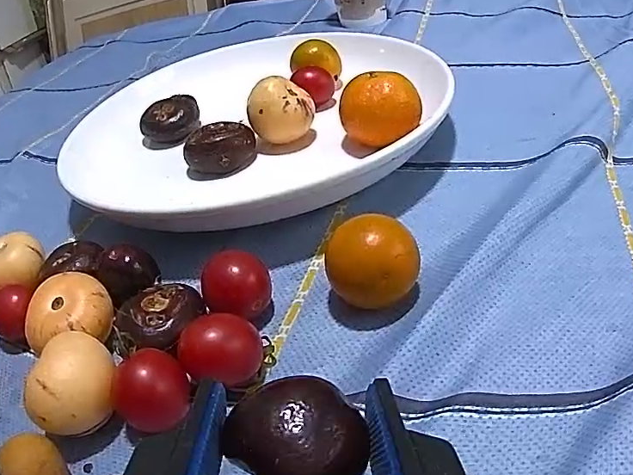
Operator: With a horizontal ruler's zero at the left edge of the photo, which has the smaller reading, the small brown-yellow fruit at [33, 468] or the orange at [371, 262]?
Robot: the small brown-yellow fruit
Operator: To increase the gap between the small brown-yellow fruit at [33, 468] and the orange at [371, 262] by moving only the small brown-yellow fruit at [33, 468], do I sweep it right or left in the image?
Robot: left
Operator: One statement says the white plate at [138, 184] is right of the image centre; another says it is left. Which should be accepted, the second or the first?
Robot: the second
